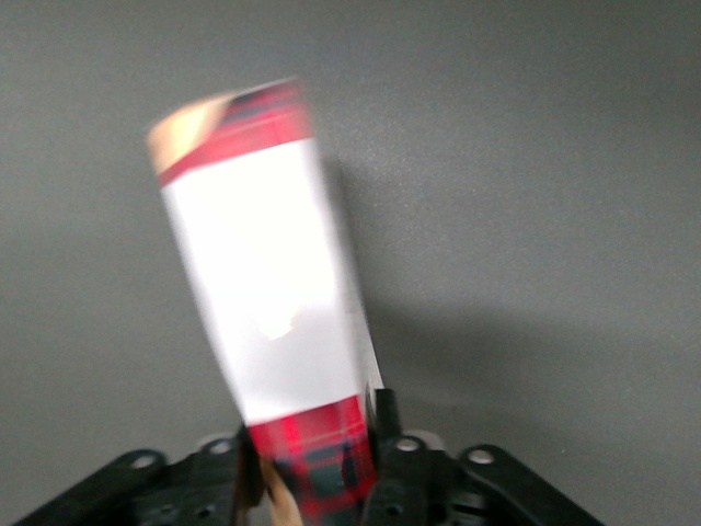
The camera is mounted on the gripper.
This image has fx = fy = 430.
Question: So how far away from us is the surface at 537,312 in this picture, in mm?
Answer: around 191 mm

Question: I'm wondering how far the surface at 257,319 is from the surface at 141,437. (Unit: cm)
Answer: around 15.4 cm

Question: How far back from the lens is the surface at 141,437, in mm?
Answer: around 218 mm

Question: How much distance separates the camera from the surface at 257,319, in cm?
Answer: around 11.3 cm

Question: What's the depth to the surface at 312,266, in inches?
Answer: around 4.4 in

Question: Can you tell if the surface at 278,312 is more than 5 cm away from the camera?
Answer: yep

